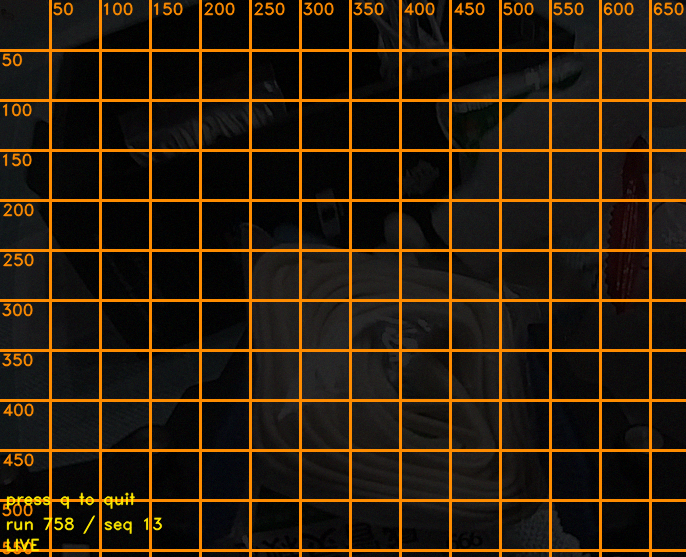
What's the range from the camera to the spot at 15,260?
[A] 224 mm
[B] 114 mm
A
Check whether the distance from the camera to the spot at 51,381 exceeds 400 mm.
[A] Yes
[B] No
B
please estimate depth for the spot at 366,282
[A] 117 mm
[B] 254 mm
A
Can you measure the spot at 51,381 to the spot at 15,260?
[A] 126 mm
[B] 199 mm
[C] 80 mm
C
